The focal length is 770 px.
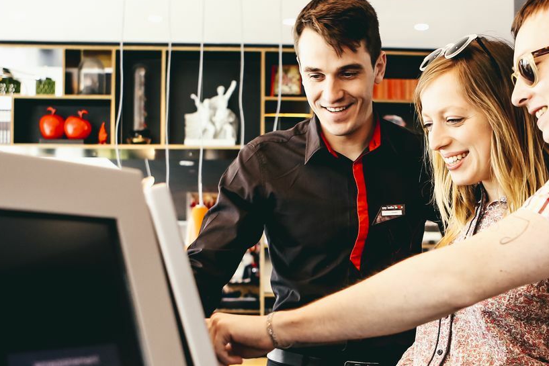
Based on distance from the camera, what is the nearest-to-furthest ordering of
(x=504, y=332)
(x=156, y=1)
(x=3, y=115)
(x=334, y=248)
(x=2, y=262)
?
(x=2, y=262) → (x=504, y=332) → (x=334, y=248) → (x=156, y=1) → (x=3, y=115)

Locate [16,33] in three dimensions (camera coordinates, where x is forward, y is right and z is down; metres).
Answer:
(6.63, -2.04, -1.17)

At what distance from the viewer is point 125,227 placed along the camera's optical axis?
0.61 meters

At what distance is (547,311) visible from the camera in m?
1.27

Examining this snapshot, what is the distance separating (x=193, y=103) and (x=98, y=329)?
6406 mm

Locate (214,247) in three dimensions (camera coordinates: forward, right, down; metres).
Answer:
(2.14, -0.16, 0.18)

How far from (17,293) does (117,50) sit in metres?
6.56

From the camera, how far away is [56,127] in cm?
670

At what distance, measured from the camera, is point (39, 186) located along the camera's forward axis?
56 centimetres

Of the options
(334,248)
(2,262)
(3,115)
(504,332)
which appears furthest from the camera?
(3,115)

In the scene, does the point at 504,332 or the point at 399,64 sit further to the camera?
the point at 399,64

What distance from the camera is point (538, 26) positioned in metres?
1.16

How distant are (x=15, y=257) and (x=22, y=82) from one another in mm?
6675

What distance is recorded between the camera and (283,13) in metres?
5.88

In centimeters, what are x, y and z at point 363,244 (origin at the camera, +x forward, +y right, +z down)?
(214, 25, 17)

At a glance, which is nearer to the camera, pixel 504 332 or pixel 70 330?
pixel 70 330

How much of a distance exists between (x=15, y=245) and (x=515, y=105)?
3.18 feet

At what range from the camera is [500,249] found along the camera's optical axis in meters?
0.96

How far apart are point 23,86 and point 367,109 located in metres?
5.28

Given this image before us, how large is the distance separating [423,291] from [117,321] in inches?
20.4

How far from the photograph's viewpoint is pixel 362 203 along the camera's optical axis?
2.17m

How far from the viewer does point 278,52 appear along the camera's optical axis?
6.75 m

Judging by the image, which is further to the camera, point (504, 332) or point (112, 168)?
point (504, 332)
